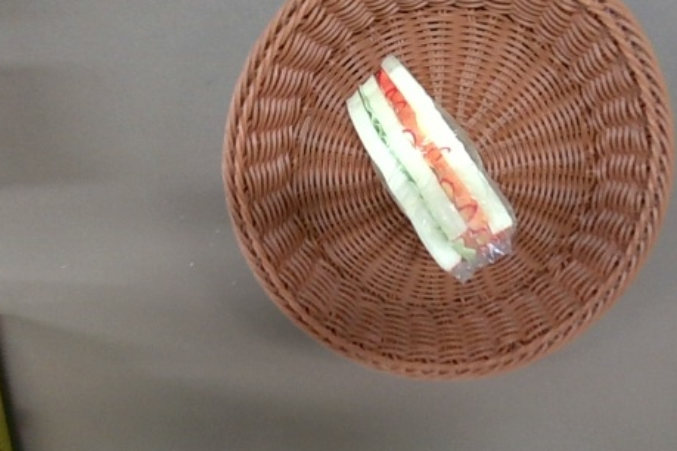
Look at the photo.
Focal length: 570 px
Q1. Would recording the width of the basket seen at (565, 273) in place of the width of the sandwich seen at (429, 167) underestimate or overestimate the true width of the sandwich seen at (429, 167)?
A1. overestimate

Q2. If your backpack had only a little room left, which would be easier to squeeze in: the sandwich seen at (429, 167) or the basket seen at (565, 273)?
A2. the sandwich

